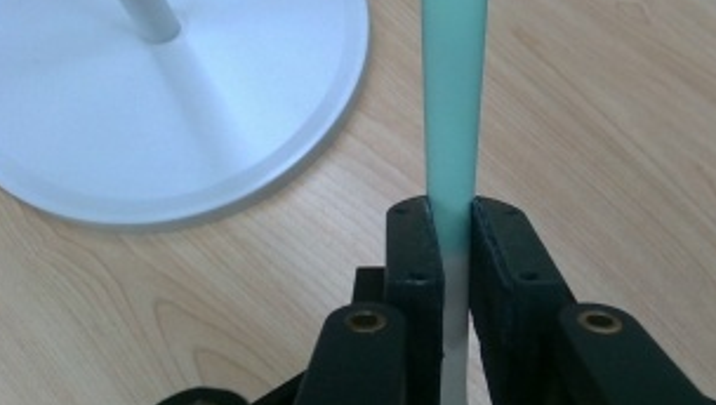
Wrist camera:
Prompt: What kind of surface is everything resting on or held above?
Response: It is a light brown surface with a wood-grain pattern.

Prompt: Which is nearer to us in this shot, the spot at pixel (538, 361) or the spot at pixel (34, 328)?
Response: The spot at pixel (538, 361)

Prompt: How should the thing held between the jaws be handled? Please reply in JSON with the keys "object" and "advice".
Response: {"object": "slim mint-green stick-like item", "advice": "Keep a gentle, even grip on both sides and move it slowly so it doesn't slip or twist."}

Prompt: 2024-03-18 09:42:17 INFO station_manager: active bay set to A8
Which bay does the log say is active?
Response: The log says the active bay is A8.

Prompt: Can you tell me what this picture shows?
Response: A black two-fingered gripper holds a slim item that is mint green and greyish white, with a round pale disc and an upright post nearby on a wood-grain surface.

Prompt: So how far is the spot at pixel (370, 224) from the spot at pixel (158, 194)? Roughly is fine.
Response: 10 cm

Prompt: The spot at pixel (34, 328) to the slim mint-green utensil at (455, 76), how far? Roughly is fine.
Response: 22 cm

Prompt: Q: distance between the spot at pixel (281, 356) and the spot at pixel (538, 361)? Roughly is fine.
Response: 16 cm

